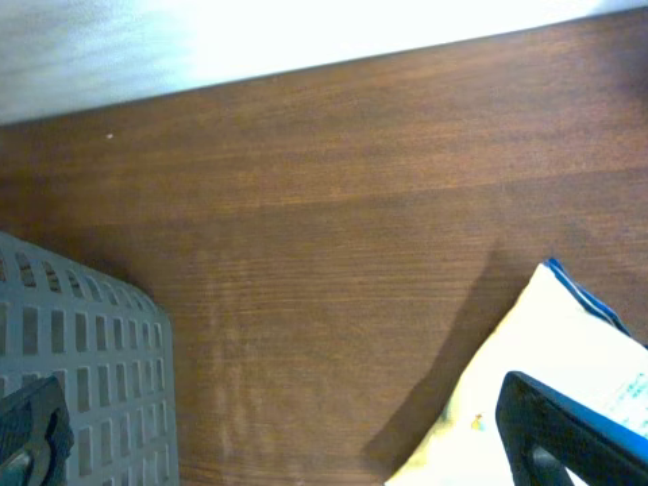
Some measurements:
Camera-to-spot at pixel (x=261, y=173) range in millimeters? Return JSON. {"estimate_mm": 458}
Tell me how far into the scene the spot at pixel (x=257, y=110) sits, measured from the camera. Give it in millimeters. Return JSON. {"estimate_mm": 474}
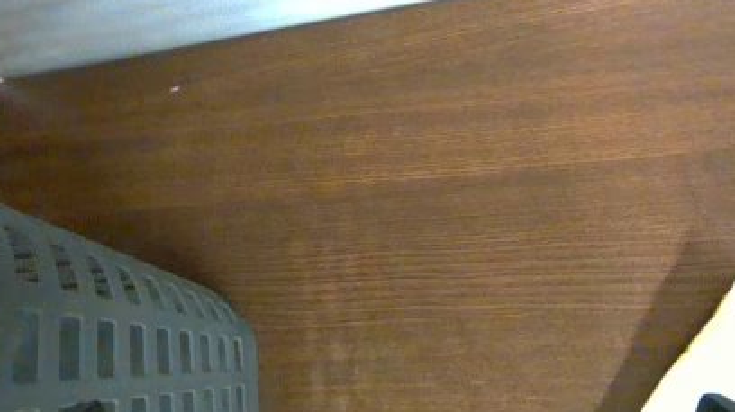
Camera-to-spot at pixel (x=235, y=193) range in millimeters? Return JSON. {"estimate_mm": 496}
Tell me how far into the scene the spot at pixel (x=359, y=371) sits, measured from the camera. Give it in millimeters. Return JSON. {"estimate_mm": 426}
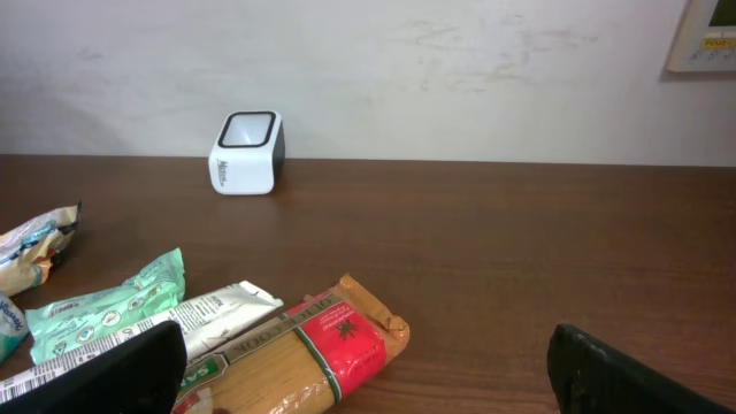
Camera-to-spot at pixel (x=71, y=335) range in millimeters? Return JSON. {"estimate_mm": 272}
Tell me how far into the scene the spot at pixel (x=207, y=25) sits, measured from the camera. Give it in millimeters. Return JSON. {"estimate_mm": 564}
